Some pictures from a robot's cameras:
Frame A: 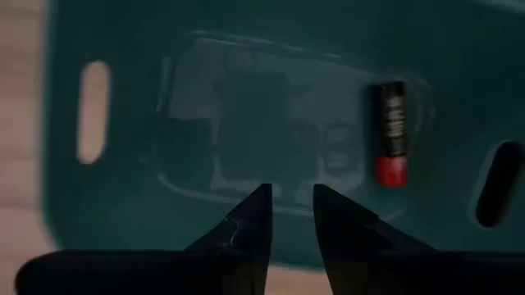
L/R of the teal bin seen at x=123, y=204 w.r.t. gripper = Left
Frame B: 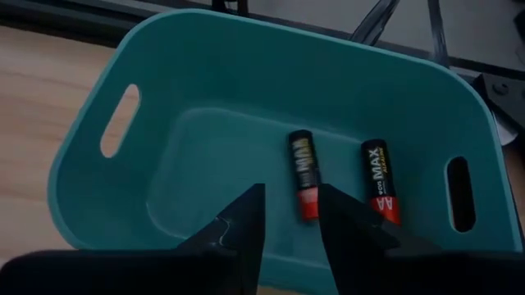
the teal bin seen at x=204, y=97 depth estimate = 16 cm
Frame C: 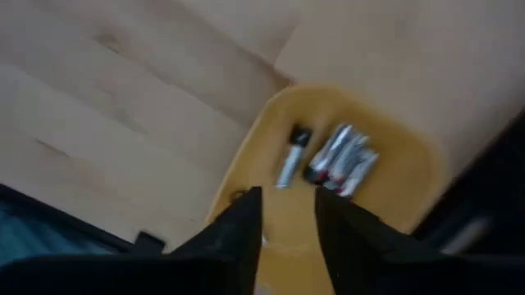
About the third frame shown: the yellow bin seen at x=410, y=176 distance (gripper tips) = 9 cm
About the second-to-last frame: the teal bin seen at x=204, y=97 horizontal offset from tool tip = 5 cm to the left
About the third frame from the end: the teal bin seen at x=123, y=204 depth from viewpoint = 14 cm
